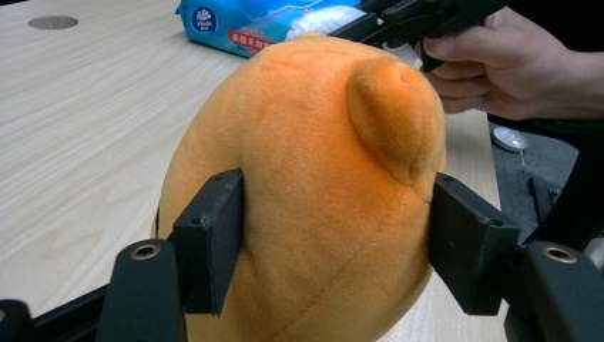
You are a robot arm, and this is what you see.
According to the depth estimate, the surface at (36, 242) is 0.168 m from the camera.
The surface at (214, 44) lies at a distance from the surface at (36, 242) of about 0.276 m.
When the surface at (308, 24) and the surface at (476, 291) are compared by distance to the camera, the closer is the surface at (476, 291).
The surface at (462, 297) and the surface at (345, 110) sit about 0.054 m from each other.
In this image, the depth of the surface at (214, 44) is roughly 0.365 m.
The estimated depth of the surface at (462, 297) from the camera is 0.073 m.
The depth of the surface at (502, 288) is 0.069 m.
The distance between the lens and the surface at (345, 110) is 0.081 m.
